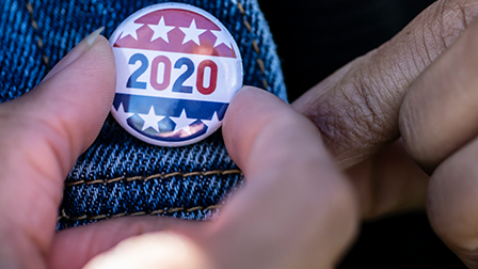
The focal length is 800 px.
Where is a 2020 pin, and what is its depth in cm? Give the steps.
Pixel: (174, 74)
Edge pixels: (166, 145), (180, 3)
Size in the image = √((180 - 166)² + (145 - 3)²) = 143 px
Actual size ≈ 3.1 cm
Depth = focal length · actual size / size in the image = 800 · 3.1 / 143 = 17.3 cm
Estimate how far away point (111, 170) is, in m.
0.17
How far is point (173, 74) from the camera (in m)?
0.17
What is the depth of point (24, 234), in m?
0.14
